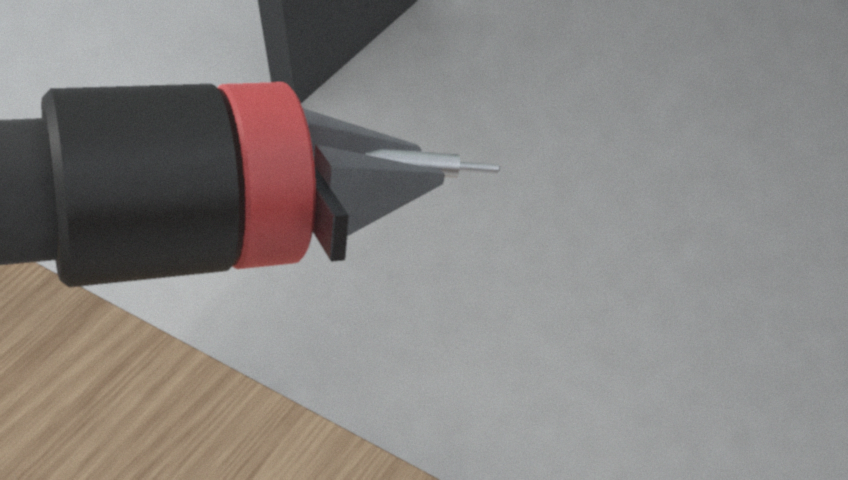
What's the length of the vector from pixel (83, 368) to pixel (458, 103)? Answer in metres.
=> 1.84 m
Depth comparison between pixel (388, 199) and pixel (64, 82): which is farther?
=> pixel (64, 82)
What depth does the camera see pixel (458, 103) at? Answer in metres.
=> 2.51 m
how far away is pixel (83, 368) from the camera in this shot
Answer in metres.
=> 0.76 m
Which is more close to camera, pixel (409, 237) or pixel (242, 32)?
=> pixel (409, 237)
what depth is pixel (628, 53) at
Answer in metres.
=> 2.65 m
